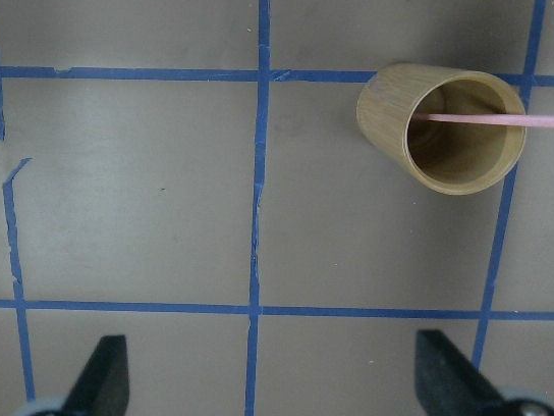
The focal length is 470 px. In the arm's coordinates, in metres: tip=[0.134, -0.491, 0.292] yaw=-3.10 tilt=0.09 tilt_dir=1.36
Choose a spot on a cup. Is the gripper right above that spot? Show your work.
Cup: at (453, 158)
Spot straight below the gripper: (253, 169)
Offset right in the image ≈ 0.155 m
Offset up in the image ≈ 0.021 m
Image right, in the arm's axes = (cos(yaw), sin(yaw)) = (cos(-3.10), sin(-3.10)) = (-0.999, -0.042)
Image up, in the arm's axes = (-sin(yaw), cos(yaw)) = (0.042, -0.999)
Move = offset right × image right + offset up × image up = 0.155 × (-0.999, -0.042) + 0.021 × (0.042, -0.999) = (-0.154, -0.027) m
Target = tip + move = (0.134, -0.491) + (-0.154, -0.027) = (-0.020, -0.518) m
Distance to move = √((-0.154)² + (-0.027)²) = 0.156 m
Lined up (within 0.02 m)? 0.156 ≥ 0.02, so no
